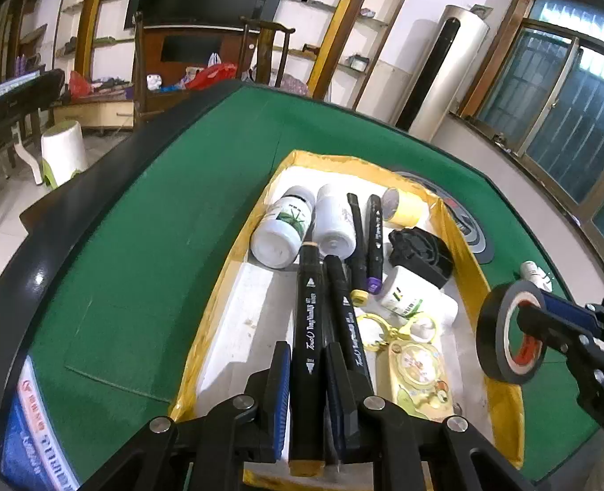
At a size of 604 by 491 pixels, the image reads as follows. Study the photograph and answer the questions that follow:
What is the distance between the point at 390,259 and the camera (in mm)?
235

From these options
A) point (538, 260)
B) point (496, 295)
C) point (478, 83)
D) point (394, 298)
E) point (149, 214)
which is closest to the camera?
point (496, 295)

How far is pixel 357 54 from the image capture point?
1.766m

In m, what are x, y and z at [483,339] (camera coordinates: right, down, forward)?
(0.097, 0.047, 0.115)

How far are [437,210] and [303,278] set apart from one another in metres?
0.229

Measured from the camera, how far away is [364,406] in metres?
0.070

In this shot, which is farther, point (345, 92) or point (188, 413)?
point (345, 92)

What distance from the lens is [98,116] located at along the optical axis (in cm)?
156.5

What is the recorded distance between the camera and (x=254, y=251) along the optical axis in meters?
0.184

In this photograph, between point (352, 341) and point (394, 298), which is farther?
point (394, 298)

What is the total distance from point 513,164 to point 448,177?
1.251 m

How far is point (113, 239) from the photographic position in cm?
17.4

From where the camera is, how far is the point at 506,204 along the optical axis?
648mm

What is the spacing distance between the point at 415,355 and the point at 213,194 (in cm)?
21.6

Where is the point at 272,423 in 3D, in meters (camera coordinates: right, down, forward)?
(-0.009, 0.050, 0.065)

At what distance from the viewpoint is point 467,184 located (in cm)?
59.0

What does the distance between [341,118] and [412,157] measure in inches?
7.43

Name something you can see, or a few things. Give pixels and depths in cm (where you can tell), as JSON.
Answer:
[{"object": "yellow-rimmed tray", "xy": [503, 390]}, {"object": "black marker", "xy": [309, 327], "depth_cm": 11.8}]
